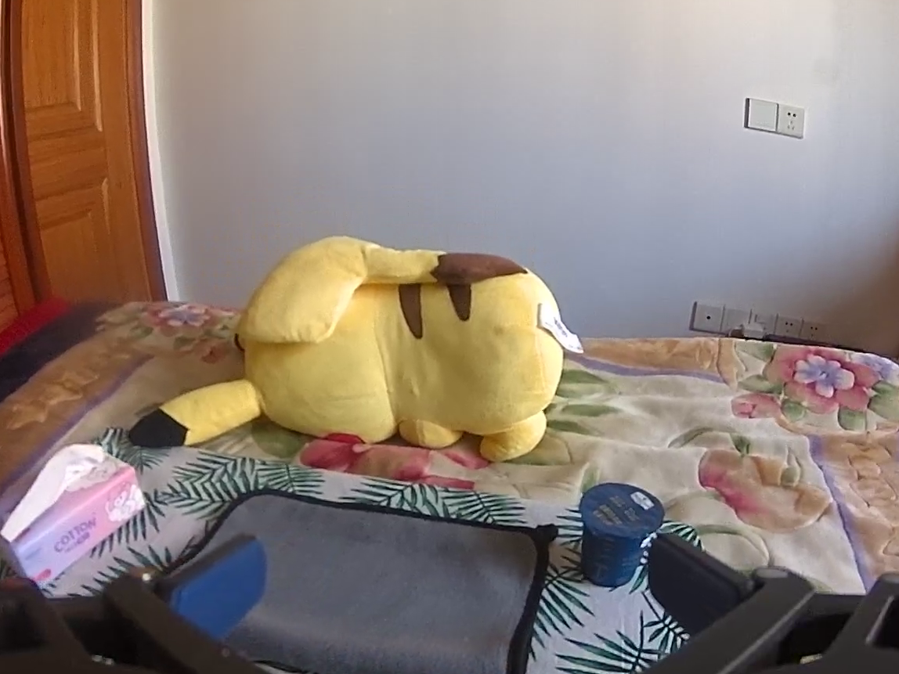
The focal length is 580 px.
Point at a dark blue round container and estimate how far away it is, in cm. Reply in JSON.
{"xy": [622, 516], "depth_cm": 43.1}
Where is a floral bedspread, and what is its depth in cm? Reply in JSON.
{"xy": [775, 448], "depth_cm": 64.2}
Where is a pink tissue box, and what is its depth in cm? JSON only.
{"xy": [101, 502], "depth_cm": 45.6}
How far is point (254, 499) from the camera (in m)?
0.53
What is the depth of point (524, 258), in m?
1.58
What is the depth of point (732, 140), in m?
1.28
